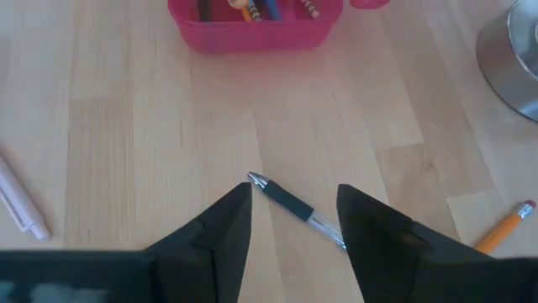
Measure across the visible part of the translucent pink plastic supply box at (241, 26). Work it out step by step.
Physical size ≈ 11.9 cm
Edge pixels: (179, 26), (330, 26)
Apparent size = 330 - 179 = 151 px
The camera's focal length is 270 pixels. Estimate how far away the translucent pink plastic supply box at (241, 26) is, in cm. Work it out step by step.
Depth = focal length × physical size / apparent size = 270 × 11.9 / 151 = 21.3 cm
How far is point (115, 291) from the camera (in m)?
0.04
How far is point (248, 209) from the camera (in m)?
0.09
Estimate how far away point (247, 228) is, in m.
0.10
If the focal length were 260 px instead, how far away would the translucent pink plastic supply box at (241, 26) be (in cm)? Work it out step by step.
Depth = focal length × physical size / apparent size = 260 × 11.9 / 151 = 20.5 cm
